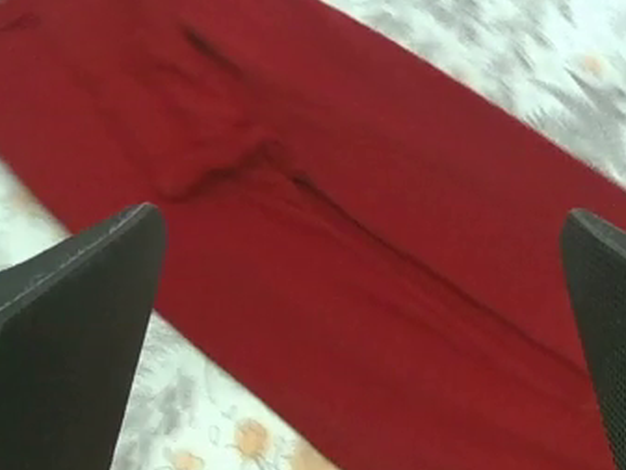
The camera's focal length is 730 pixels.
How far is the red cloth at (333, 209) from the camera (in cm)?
47.1
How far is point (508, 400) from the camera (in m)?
0.414
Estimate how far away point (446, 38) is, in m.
0.519
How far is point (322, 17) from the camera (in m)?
0.512
